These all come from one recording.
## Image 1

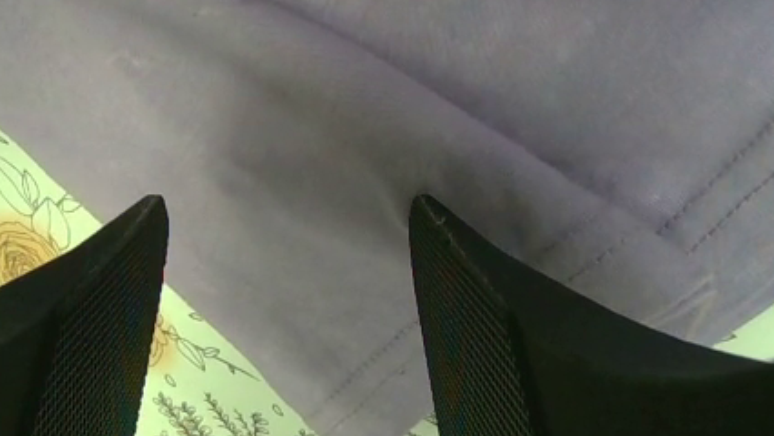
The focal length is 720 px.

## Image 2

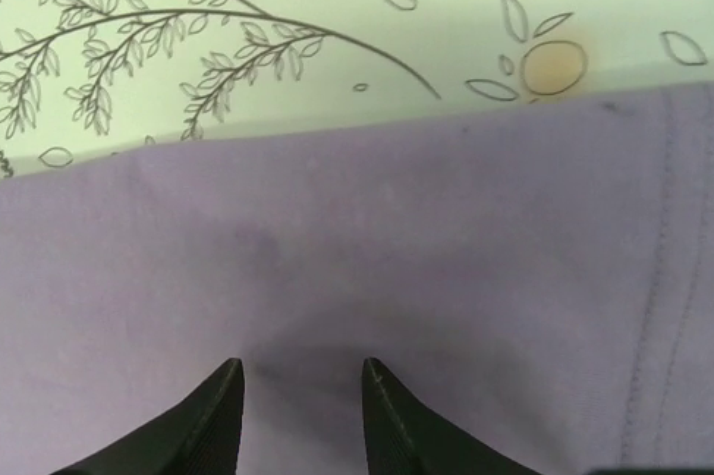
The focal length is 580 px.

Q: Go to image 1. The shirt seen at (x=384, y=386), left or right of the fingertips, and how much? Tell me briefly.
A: My estimate is 2.5 cm to the right.
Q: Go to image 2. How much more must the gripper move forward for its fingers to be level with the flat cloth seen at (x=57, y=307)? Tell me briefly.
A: 2.9 cm from the fingertips.
